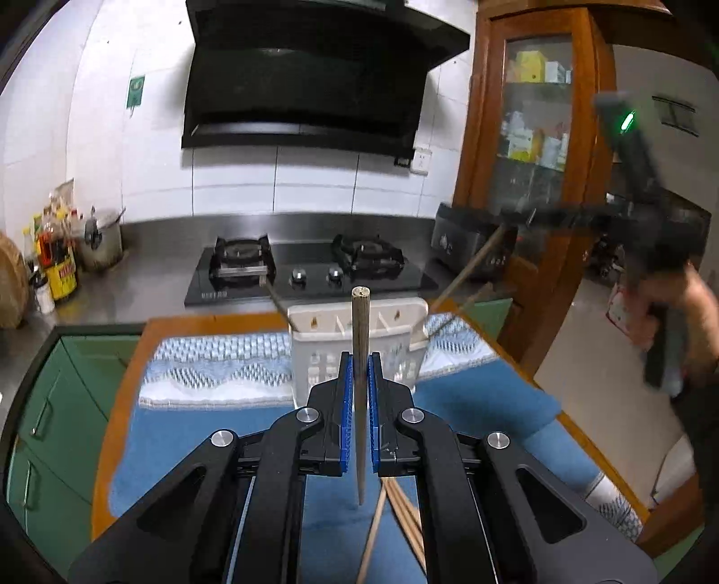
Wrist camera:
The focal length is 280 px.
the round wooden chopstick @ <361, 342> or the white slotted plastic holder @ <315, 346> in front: round wooden chopstick
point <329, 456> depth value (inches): 2.6
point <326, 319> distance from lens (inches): 14.3
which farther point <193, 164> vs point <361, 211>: point <361, 211>
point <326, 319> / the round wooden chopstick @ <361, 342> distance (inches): 10.1
